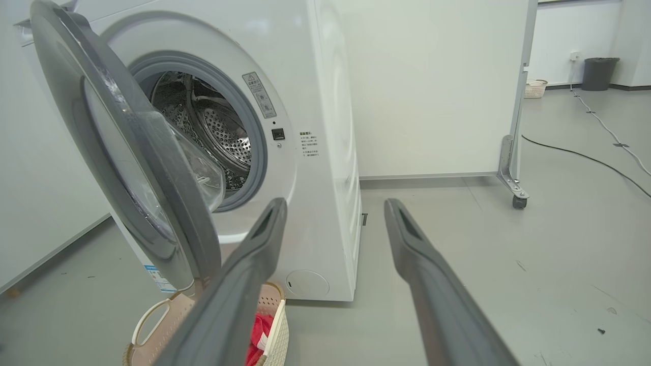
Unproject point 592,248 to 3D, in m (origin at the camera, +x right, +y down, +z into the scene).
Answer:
(0.774, 0.190, 0.666)

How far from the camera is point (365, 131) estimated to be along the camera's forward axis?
1.07m

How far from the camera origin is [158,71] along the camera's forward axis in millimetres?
438

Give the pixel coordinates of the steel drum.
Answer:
(213, 127)

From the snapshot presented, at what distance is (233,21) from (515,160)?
3.732ft

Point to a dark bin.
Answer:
[599, 74]

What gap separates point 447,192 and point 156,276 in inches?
43.39

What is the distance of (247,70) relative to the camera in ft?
1.33

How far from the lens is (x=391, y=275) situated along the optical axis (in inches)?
27.82

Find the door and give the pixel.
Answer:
(131, 152)

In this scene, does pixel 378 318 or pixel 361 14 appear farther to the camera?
pixel 361 14

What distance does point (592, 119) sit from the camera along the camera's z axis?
1638mm

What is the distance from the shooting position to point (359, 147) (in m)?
1.11

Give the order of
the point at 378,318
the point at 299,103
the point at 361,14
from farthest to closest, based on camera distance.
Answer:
the point at 361,14 > the point at 378,318 > the point at 299,103

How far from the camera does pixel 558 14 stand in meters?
2.43

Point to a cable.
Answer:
[587, 156]

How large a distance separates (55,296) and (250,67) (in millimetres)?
1109

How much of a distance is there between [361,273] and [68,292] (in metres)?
1.04

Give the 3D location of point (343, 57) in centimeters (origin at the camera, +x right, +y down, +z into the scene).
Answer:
(5.6, -31.8, 63.5)

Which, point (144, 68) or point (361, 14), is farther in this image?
point (361, 14)

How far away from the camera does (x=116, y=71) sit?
22.6 centimetres
